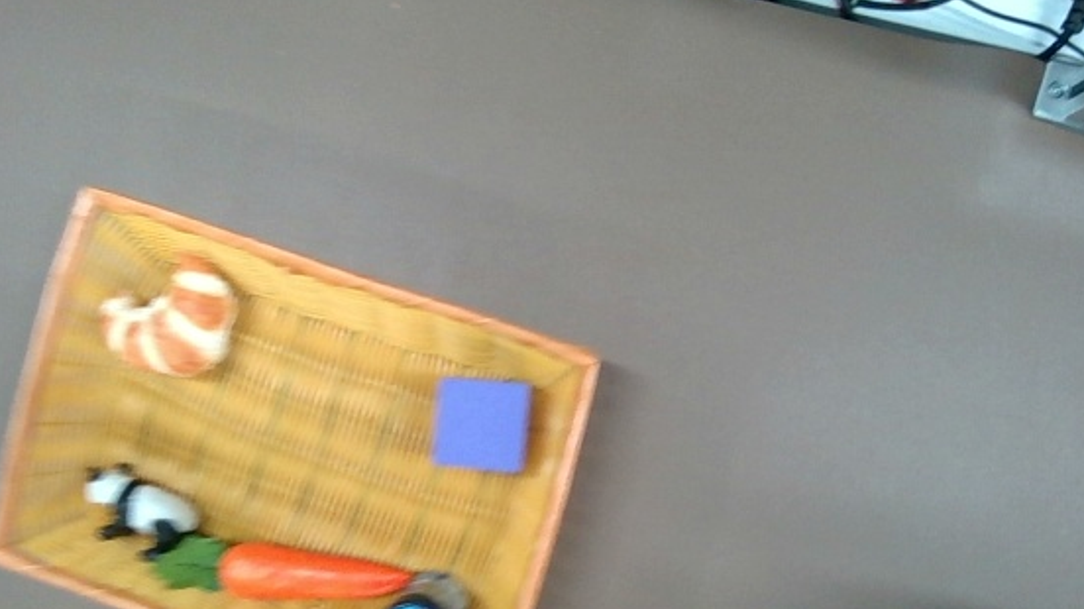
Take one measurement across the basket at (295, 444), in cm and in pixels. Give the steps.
Physical size ≈ 40.0 cm
Opposite edges: (23, 380), (548, 555)
Apparent size = √((548 − 23)² + (555 − 380)²) = 553 px
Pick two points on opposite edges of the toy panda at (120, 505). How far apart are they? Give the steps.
Physical size ≈ 8.7 cm
Opposite edges: (84, 484), (179, 540)
Apparent size = √((179 − 84)² + (540 − 484)²) = 110 px
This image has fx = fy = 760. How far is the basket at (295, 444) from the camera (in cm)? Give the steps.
Distance = focal length × physical size / apparent size = 760 × 40.0 / 553 = 55.0 cm
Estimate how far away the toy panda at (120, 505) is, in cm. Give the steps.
Distance = focal length × physical size / apparent size = 760 × 8.7 / 110 = 60.1 cm
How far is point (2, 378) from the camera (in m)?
0.616
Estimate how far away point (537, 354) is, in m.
0.523
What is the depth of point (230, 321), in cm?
57.5
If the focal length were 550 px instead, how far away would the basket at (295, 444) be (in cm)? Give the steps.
Distance = focal length × physical size / apparent size = 550 × 40.0 / 553 = 39.8 cm
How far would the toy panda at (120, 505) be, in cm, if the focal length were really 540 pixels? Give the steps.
Distance = focal length × physical size / apparent size = 540 × 8.7 / 110 = 42.7 cm
